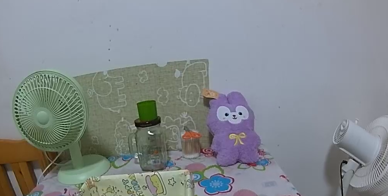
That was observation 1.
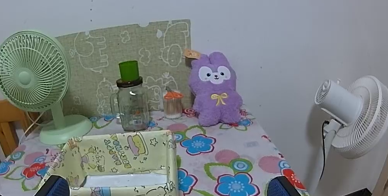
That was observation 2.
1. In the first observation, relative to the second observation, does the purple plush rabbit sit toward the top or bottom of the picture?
bottom
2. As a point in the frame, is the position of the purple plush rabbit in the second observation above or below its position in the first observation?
above
